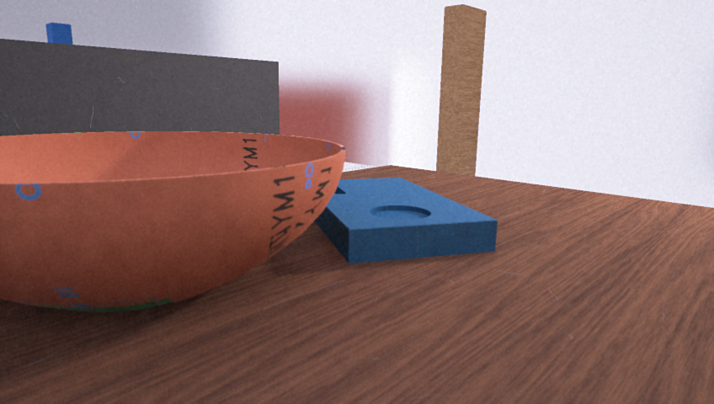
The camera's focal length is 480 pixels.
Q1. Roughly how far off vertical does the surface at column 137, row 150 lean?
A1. 16 deg

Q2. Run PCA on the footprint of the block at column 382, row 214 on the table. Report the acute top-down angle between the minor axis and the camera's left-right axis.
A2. 17 deg

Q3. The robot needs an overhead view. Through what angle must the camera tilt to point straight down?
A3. 78 deg

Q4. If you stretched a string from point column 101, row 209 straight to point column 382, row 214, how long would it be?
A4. 223mm

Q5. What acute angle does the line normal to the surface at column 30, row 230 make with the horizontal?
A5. 18 deg

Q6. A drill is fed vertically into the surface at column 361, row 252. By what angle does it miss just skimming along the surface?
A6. 0 deg

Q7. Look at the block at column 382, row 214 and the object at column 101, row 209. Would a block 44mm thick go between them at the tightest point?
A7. No

